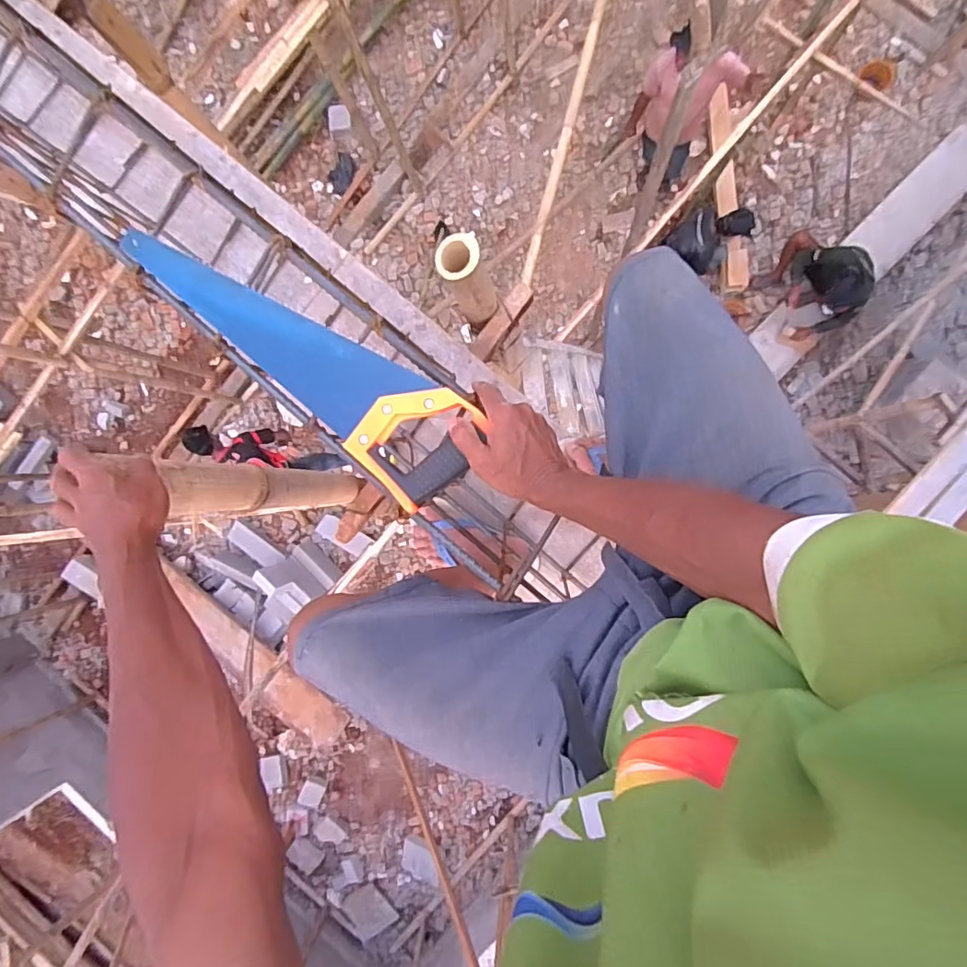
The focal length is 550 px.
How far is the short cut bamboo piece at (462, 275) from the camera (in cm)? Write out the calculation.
Endpoints: (446, 235), (481, 329)
Actual span ≈ 17.9 cm
Apparent span = √((481 - 446)² + (329 - 235)²) = 100 px
Depth = focal length · actual span / apparent span = 550 · 17.9 / 100 = 98.5 cm
